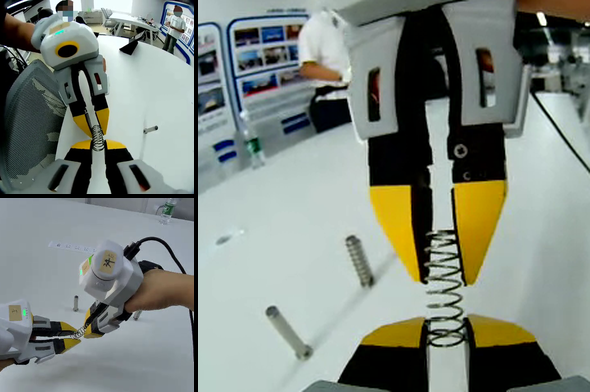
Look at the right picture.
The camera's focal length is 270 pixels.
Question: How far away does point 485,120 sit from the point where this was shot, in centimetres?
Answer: It's roughly 9.6cm from the lens.

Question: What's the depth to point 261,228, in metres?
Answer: That's 0.459m.

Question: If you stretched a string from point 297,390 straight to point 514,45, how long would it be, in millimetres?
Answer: Around 265mm, point to point.

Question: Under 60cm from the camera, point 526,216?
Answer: Yes.

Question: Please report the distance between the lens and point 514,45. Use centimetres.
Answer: It's 9.1cm away.

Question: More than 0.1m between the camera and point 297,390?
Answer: Yes.

